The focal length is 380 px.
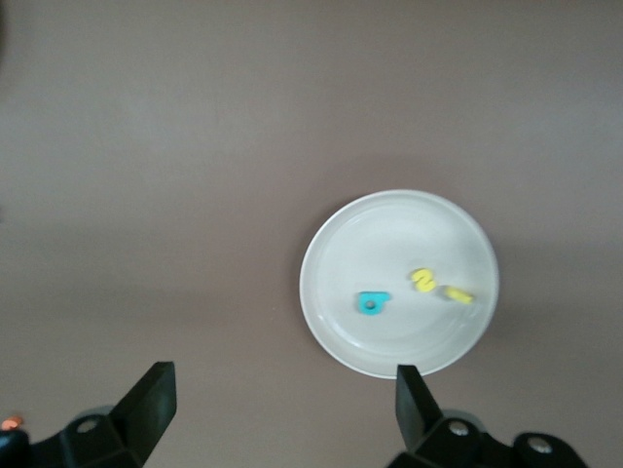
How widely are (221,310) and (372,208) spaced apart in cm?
20.2

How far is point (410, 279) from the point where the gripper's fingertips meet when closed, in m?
0.261

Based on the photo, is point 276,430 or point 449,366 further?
point 276,430

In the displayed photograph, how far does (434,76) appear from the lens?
14.56 inches

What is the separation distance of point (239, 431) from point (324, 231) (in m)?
0.264

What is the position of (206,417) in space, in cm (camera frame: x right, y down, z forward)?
(-12.8, 21.7, 44.6)

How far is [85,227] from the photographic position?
16.48 inches

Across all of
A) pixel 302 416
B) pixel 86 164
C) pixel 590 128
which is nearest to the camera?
pixel 590 128

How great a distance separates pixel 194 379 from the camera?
43.9 cm

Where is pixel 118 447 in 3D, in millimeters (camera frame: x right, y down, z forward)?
(-52, 56, 100)

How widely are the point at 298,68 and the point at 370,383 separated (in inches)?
13.67

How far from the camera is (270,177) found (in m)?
0.396

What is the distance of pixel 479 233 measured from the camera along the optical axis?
37.2cm

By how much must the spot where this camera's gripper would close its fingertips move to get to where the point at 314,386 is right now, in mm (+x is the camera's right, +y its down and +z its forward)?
(12, 113, 266)

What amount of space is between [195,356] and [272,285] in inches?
4.98

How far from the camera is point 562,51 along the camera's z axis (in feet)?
1.177

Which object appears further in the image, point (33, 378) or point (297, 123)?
point (33, 378)

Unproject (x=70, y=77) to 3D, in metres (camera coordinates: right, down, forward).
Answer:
(-0.257, -0.167, 0.394)

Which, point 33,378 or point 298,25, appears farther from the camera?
point 33,378

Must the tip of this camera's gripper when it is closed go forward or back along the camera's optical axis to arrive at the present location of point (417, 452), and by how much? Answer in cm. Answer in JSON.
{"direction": "back", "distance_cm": 7.2}

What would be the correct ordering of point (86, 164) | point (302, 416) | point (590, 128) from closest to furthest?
point (590, 128), point (86, 164), point (302, 416)

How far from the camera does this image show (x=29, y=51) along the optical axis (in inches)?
15.46

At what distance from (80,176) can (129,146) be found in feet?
0.221

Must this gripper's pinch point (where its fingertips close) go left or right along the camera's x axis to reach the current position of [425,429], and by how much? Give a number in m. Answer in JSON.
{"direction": "right", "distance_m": 0.044}

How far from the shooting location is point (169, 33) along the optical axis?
38.0cm

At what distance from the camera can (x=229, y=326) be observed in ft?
1.396

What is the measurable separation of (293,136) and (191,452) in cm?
39.3
